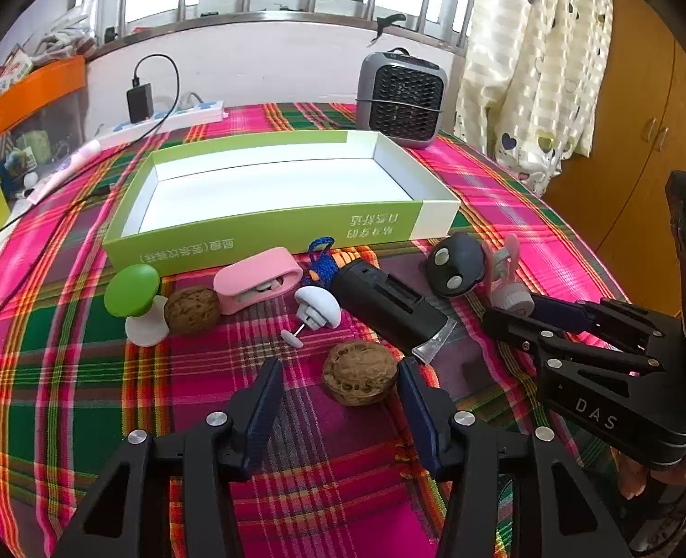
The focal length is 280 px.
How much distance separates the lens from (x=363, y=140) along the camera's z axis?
11.01 inches

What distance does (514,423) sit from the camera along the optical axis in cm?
11.5

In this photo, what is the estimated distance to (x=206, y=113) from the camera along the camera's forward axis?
0.359 m

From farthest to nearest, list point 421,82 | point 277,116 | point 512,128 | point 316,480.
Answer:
point 512,128
point 277,116
point 421,82
point 316,480

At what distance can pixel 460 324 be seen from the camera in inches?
6.23

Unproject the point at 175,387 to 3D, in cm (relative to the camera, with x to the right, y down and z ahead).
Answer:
(-7.9, 5.1, 10.8)

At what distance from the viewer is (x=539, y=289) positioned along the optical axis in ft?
0.633

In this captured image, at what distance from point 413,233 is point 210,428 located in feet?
0.579

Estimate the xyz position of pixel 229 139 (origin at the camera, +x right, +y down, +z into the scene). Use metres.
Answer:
(-0.108, -0.135, 0.231)

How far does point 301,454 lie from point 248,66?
66.0 cm

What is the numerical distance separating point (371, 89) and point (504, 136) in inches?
21.94

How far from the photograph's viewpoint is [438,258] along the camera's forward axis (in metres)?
0.174

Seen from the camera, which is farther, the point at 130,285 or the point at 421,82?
the point at 421,82

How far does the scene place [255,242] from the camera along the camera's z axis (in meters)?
0.158

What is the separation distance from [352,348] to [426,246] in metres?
0.117

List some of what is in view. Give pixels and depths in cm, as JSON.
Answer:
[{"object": "walnut", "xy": [192, 310], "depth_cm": 11.6}, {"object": "open green-and-white box", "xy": [279, 227], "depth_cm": 15.7}]

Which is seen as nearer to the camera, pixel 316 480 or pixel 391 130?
pixel 316 480

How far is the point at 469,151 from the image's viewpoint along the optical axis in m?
0.423
